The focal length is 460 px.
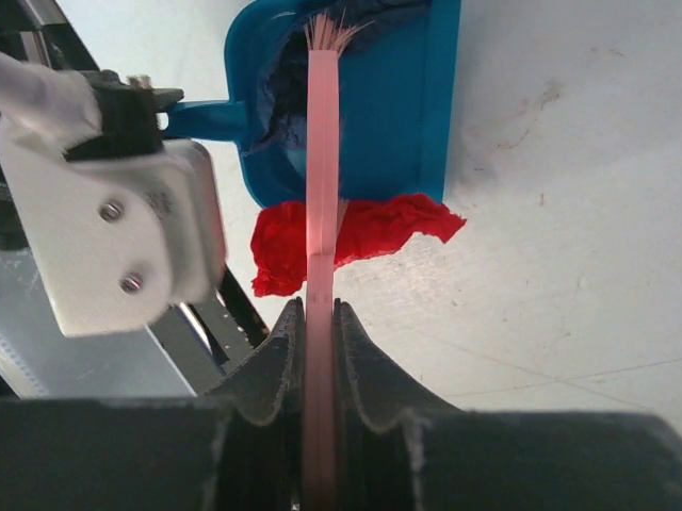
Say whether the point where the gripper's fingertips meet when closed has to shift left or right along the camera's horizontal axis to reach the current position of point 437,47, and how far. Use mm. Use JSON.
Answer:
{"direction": "right", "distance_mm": 54}

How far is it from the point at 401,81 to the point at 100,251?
0.598 ft

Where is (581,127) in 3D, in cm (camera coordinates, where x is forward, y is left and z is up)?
(22.9, -11.8, 6.3)

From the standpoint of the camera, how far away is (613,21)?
0.204m

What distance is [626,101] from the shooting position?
216 millimetres

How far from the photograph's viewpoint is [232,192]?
0.342 meters

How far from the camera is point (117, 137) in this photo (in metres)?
0.104

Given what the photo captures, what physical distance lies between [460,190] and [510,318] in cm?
9.1

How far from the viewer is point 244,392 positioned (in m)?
0.075

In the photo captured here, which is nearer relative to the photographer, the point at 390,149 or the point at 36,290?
the point at 390,149

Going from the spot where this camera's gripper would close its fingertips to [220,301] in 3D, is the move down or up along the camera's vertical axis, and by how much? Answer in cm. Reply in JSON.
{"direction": "down", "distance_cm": 2.4}

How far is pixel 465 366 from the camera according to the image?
328 millimetres

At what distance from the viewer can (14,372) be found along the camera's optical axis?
2.264 feet

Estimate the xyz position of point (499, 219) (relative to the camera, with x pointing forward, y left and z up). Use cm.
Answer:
(26.8, -9.1, 2.1)

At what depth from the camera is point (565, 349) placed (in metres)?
0.290

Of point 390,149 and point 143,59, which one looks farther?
point 143,59

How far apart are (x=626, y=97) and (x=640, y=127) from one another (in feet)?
0.052

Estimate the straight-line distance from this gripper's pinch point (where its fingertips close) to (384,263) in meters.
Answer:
0.170

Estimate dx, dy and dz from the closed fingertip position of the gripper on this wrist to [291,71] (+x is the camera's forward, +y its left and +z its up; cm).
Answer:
(6.9, 1.7, 10.5)

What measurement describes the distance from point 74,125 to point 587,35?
0.217 meters

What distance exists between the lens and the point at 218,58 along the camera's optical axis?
0.293 metres

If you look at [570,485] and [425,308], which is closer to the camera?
[570,485]

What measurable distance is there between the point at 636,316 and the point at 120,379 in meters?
0.534

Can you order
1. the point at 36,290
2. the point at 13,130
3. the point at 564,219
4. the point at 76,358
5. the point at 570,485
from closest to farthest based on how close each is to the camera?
the point at 570,485
the point at 13,130
the point at 564,219
the point at 36,290
the point at 76,358

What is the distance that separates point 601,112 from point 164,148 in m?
0.205

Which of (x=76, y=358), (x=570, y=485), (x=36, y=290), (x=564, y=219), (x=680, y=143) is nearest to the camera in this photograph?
(x=570, y=485)

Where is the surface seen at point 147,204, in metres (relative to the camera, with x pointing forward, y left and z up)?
(0.108, 0.046, 0.012)
